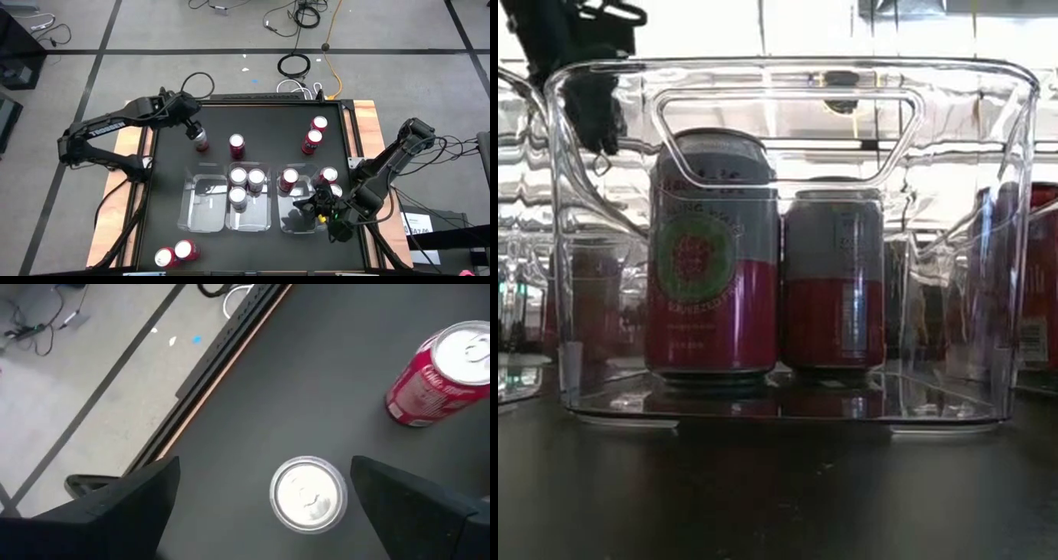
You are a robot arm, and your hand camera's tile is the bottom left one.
**Question:** Camera view: the silver-topped soda can at 308,492 left or right of the gripper?
**Answer:** Right

**Question:** With depth held fixed, what translation aligns the gripper with the red can at 440,375? A rough figure will do.
**Answer:** Right by 144 mm, then up by 25 mm

**Question:** How far does the arm still need to advance before the fingertips are even with the red can at 440,375? A rough figure will do.
**Answer:** Roughly 101 mm

**Question:** How far to go forward till I'm level with the silver-topped soda can at 308,492? A rough figure will do.
**Answer:** Roughly 71 mm

